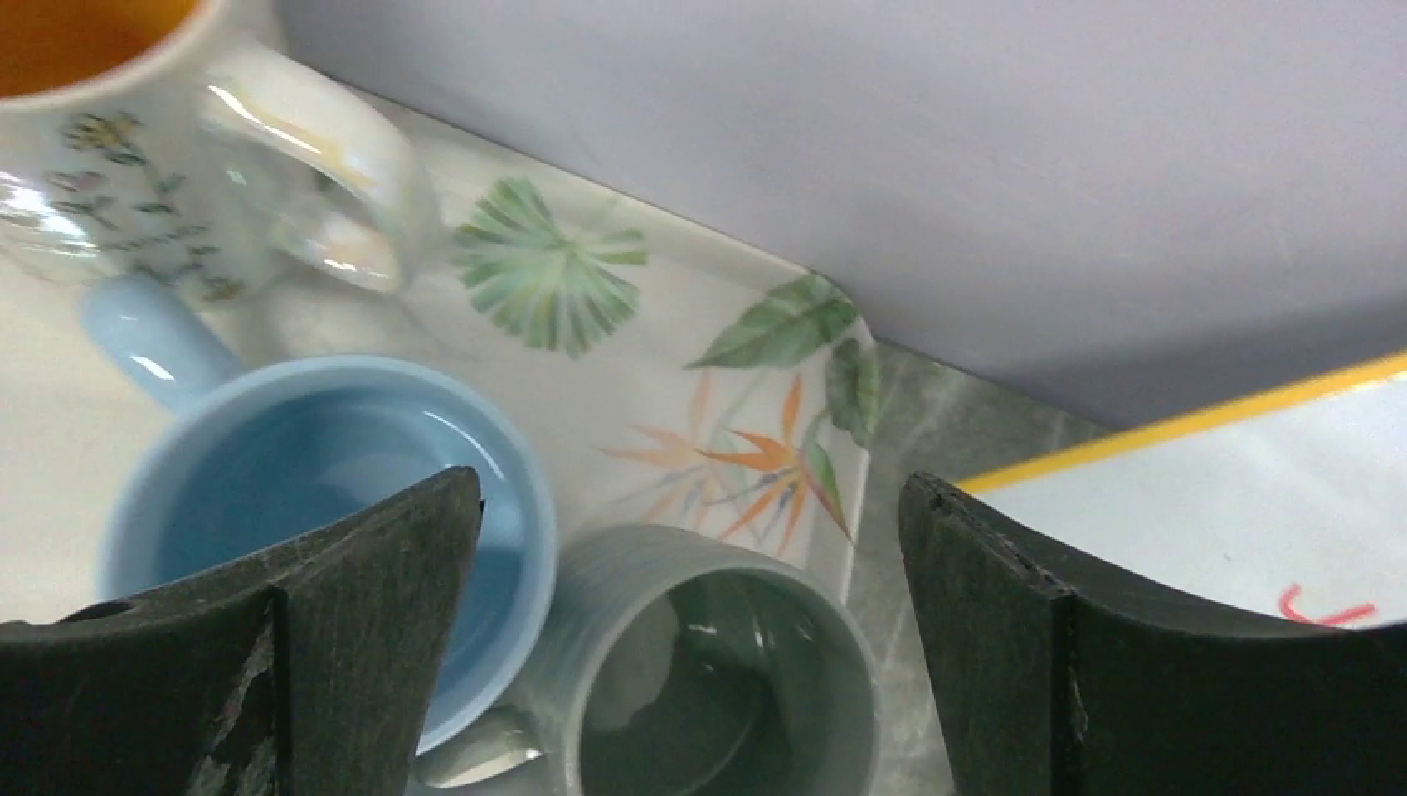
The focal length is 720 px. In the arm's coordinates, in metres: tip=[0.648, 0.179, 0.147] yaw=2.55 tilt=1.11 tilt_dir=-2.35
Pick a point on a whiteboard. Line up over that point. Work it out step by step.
Whiteboard: at (1263, 516)
Spot straight below the gripper: (583, 509)
Gap right in the image ≈ 0.207 m
Gap up in the image ≈ -0.003 m
Image right, in the arm's axes = (cos(yaw), sin(yaw)) = (cos(2.55), sin(2.55)) = (-0.830, 0.558)
Image up, in the arm's axes = (-sin(yaw), cos(yaw)) = (-0.558, -0.830)
Move = gap right × image right + gap up × image up = 0.207 × (-0.830, 0.558) + (-0.003) × (-0.558, -0.830) = (-0.170, 0.118) m
Goal = tip + move = (0.648, 0.179) + (-0.170, 0.118) = (0.478, 0.297) m
Distance to move = √((-0.170)² + 0.118²) = 0.207 m
Already lined up (within 0.02 m)? 0.207 ≥ 0.02, so no
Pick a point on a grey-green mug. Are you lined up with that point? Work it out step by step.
Grey-green mug: at (714, 680)
Spot straight below the gripper: (583, 509)
Gap right in the image ≈ 0.052 m
Gap up in the image ≈ -0.063 m
Image right, in the arm's axes = (cos(yaw), sin(yaw)) = (cos(2.55), sin(2.55)) = (-0.830, 0.558)
Image up, in the arm's axes = (-sin(yaw), cos(yaw)) = (-0.558, -0.830)
Move = gap right × image right + gap up × image up = 0.052 × (-0.830, 0.558) + (-0.063) × (-0.558, -0.830) = (-0.008, 0.081) m
Goal = tip + move = (0.648, 0.179) + (-0.008, 0.081) = (0.640, 0.260) m
Distance to move = √((-0.008)² + 0.081²) = 0.081 m
Lined up (within 0.02 m)? 0.081 ≥ 0.02, so no
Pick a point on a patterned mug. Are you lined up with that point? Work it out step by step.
Patterned mug: at (116, 116)
Spot straight below the gripper: (583, 509)
Gap right in the image ≈ -0.106 m
Gap up in the image ≈ 0.061 m
Image right, in the arm's axes = (cos(yaw), sin(yaw)) = (cos(2.55), sin(2.55)) = (-0.830, 0.558)
Image up, in the arm's axes = (-sin(yaw), cos(yaw)) = (-0.558, -0.830)
Move = gap right × image right + gap up × image up = -0.106 × (-0.830, 0.558) + 0.061 × (-0.558, -0.830) = (0.054, -0.110) m
Goal = tip + move = (0.648, 0.179) + (0.054, -0.110) = (0.702, 0.069) m
Distance to move = √(0.054² + (-0.110)²) = 0.123 m
Lined up (within 0.02 m)? 0.123 ≥ 0.02, so no
